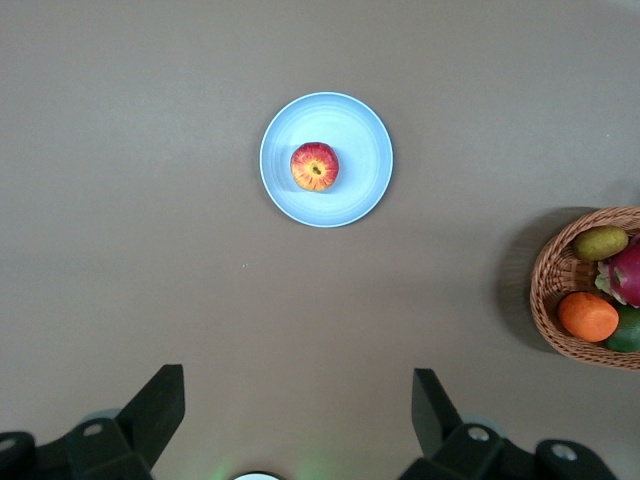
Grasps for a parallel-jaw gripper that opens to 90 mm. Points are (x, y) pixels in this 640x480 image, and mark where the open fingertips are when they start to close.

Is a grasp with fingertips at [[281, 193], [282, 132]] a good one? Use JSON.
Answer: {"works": false, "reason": "misses"}

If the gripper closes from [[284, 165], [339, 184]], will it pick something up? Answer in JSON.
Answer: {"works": true}

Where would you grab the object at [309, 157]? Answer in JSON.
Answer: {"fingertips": [[302, 194], [328, 138]]}

